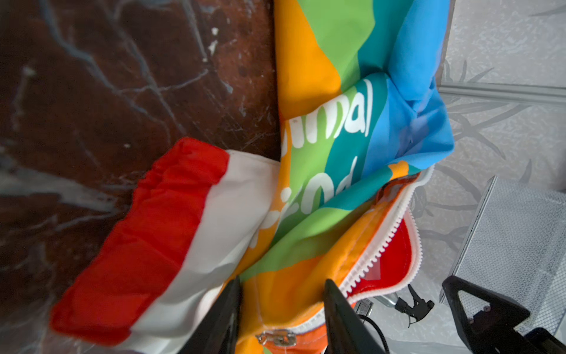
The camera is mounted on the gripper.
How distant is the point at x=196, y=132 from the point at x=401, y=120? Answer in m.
0.151
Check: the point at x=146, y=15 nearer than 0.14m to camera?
yes
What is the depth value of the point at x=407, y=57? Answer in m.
0.130
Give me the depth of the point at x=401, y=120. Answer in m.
0.157
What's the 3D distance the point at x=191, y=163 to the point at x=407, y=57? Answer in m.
0.146
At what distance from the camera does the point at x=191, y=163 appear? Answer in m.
0.072
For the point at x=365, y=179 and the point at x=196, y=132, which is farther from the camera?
point at x=365, y=179
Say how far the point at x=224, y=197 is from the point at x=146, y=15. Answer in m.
0.063
